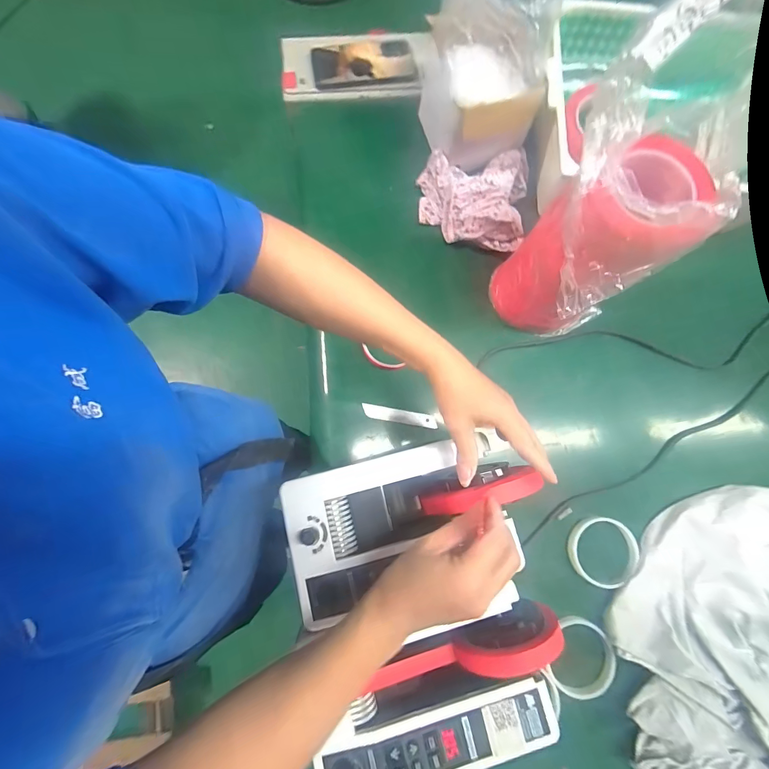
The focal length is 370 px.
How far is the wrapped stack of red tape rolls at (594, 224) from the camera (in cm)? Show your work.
Opposite edges: (497, 312), (706, 166)
Real size ≈ 29.0 cm
Apparent size = √((706 − 497)² + (312 − 166)²) = 255 px
Depth = focal length × real size ÷ apparent size = 370 × 29.0 ÷ 255 = 42.1 cm
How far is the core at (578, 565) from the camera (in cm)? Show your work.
Opposite edges: (603, 516), (603, 589)
Real size ≈ 9.3 cm
Apparent size = 589 − 516 = 73 px
Depth = focal length × real size ÷ apparent size = 370 × 9.3 ÷ 73 = 47.1 cm
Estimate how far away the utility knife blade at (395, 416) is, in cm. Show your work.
Opposite edges: (363, 410), (437, 423)
Real size ≈ 10.4 cm
Apparent size = √((437 − 363)² + (423 − 410)²) = 75 px
Depth = focal length × real size ÷ apparent size = 370 × 10.4 ÷ 75 = 51.3 cm
